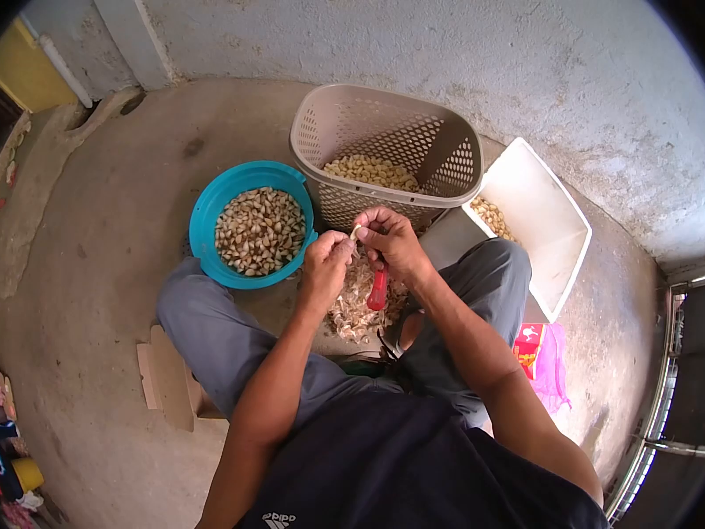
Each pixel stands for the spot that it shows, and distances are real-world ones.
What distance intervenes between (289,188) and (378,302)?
531 millimetres

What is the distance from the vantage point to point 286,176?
0.78 m

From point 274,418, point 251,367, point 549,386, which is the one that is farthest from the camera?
point 549,386

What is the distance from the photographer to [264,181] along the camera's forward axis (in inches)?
33.12

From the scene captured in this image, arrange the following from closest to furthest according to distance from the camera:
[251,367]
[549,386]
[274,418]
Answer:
[274,418]
[251,367]
[549,386]

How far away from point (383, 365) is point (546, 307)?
17.79 inches

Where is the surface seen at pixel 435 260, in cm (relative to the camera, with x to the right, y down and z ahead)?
(26.4, -1.4, 82.9)

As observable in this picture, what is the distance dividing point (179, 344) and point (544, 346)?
0.96m

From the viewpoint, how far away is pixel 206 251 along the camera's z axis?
0.73 meters

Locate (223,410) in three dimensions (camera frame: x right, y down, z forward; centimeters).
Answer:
(-21.9, 24.9, 37.4)

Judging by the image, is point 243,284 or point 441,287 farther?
point 243,284

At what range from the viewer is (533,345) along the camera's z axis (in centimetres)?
63.9

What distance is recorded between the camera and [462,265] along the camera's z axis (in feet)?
1.70

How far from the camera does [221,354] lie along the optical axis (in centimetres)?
36.7

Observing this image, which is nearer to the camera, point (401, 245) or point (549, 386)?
point (401, 245)

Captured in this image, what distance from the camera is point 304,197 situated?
80.9cm

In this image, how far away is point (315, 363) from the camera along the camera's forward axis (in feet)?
1.53

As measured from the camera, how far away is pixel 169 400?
2.491 ft

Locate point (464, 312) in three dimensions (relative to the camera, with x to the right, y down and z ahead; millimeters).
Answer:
(175, 73, 389)

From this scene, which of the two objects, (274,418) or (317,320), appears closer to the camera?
(274,418)

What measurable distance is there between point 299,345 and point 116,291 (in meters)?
1.05

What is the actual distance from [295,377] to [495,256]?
40.4 cm

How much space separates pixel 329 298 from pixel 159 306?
29.2 centimetres
